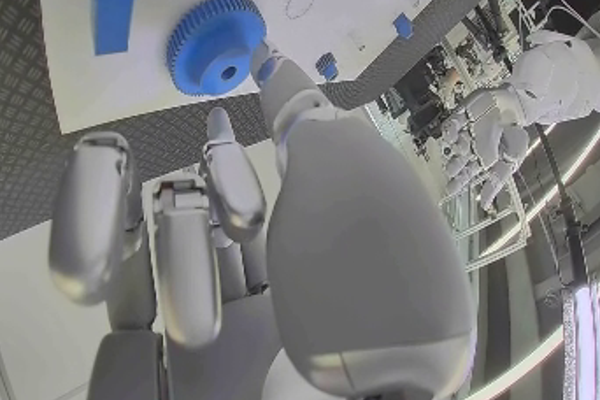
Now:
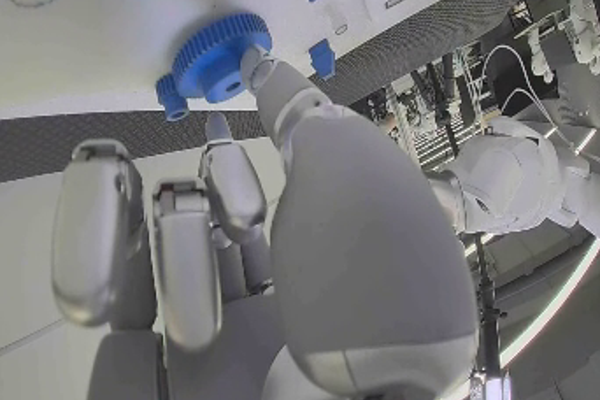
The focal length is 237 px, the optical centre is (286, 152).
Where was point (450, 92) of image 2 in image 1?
[501, 26]
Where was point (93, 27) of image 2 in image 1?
[306, 25]
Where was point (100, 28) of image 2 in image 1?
[309, 26]
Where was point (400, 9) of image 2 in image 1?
out of view
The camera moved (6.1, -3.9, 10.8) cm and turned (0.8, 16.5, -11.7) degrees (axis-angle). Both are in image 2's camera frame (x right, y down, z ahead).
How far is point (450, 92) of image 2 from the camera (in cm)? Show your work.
Match in image 1: (501, 26)
Lens distortion: too large to triangulate
Depth by eye ≈ 62.5 cm
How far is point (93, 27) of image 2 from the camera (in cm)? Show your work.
Match in image 1: (306, 25)
Lens distortion: too large to triangulate
Depth by eye ≈ 7.5 cm
